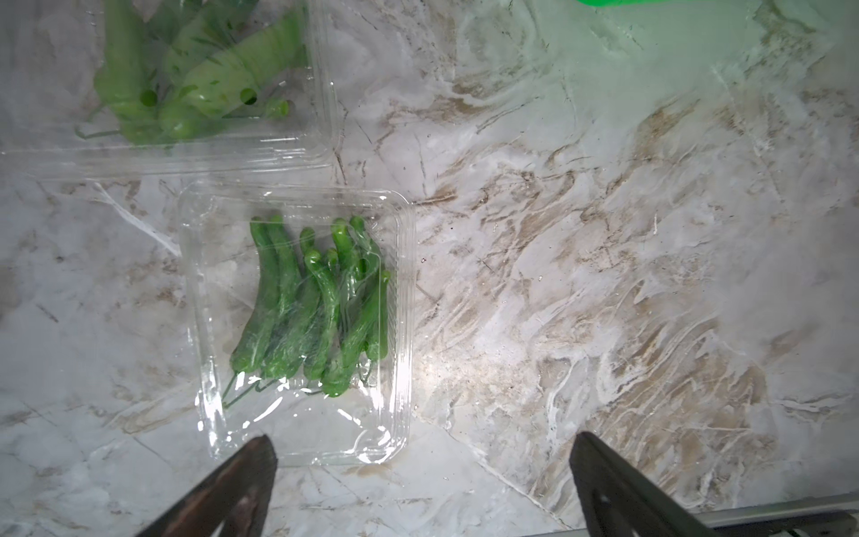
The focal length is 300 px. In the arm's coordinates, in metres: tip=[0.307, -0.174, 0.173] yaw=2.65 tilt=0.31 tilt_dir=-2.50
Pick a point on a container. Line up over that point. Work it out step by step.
Container: pixel (353, 428)
Going straight down, the gripper lands at: (399, 302)
Error right in the picture ~ -0.044 m
Error up in the picture ~ -0.107 m
Picture right, in the arm's axes = (cos(yaw), sin(yaw)) = (cos(2.65), sin(2.65)) = (-0.882, 0.472)
Picture up, in the arm's axes = (-sin(yaw), cos(yaw)) = (-0.472, -0.882)
Move = error right * picture right + error up * picture up = -0.044 * (-0.882, 0.472) + (-0.107) * (-0.472, -0.882) = (0.089, 0.074) m
Target = tip + move = (0.307, -0.174) + (0.089, 0.074) = (0.396, -0.100) m
Length of the move = sqrt(0.089**2 + 0.074**2) = 0.116 m
Lined up to begin with (within 0.02 m)? 0.116 >= 0.02, so no
